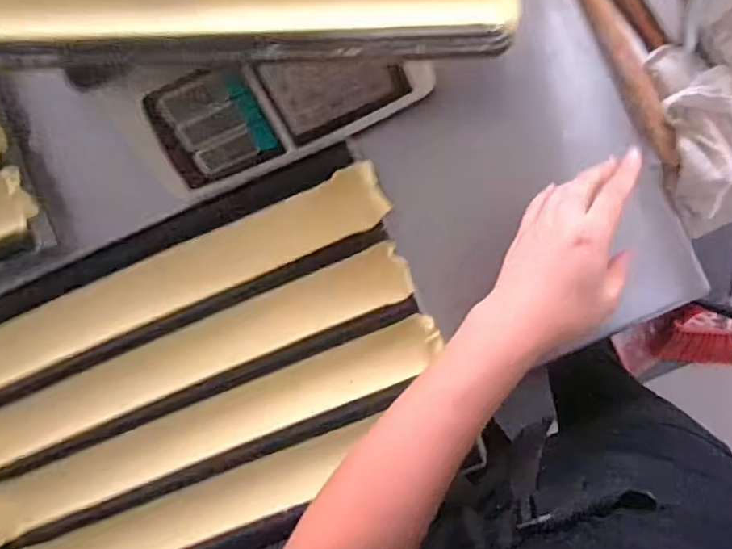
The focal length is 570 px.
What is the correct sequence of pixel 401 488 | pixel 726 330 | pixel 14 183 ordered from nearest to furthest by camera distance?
1. pixel 401 488
2. pixel 14 183
3. pixel 726 330

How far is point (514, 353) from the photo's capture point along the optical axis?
0.424m

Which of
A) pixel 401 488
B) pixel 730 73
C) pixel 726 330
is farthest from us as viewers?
pixel 726 330

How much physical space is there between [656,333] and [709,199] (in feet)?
2.826

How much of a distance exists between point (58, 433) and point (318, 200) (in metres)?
0.419

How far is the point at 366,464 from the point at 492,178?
374mm

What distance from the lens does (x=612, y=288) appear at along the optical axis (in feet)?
1.437

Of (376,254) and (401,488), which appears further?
(376,254)

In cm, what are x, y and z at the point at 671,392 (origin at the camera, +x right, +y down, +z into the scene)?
(83.7, 32.2, 146.4)

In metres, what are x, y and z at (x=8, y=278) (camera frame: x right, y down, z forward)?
(-0.412, 0.005, 0.738)

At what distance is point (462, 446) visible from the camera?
42.1 centimetres

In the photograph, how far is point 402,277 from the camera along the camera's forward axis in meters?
0.630

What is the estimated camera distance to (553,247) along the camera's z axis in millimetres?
436

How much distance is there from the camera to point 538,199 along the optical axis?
0.499m

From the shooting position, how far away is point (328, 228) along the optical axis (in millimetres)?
654

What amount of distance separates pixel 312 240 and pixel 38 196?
1.142 feet

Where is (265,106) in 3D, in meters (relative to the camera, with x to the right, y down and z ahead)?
(-0.104, -0.182, 0.637)

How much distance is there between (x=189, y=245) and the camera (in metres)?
0.710

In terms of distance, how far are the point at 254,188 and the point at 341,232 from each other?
0.386 ft

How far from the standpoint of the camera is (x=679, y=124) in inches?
22.44

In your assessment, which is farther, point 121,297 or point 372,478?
point 121,297

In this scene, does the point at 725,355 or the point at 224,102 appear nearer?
the point at 224,102

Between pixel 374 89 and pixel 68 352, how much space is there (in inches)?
19.00
